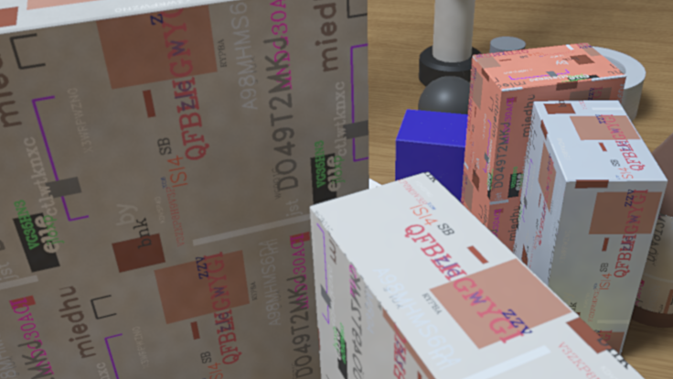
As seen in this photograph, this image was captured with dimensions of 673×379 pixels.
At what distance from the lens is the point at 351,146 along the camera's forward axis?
34.8cm

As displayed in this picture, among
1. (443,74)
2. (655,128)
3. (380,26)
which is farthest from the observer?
(380,26)

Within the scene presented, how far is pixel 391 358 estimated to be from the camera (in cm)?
25.2

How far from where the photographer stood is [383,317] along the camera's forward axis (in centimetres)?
24.9

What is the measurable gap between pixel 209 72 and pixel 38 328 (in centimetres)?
15.3

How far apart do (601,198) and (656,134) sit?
38.1cm

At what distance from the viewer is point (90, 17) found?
0.277 metres

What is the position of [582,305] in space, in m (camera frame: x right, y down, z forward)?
(0.166, 0.078, 0.481)

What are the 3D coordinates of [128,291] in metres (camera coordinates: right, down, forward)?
(-0.102, 0.050, 0.352)

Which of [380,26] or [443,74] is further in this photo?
[380,26]

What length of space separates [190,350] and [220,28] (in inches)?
7.10

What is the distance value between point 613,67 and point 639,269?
153 mm

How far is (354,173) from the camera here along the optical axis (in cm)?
35.7

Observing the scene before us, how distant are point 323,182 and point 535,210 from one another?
0.213 m

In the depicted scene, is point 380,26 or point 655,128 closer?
point 655,128

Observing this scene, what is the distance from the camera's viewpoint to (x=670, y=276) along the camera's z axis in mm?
505

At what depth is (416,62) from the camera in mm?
926

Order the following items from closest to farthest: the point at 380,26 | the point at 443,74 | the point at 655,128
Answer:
the point at 655,128 < the point at 443,74 < the point at 380,26

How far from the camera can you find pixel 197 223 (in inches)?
13.52

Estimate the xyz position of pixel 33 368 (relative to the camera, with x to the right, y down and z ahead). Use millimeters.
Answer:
(-151, 89, 359)

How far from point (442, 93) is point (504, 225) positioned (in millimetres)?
201

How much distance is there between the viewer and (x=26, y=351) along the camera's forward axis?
13.85 inches
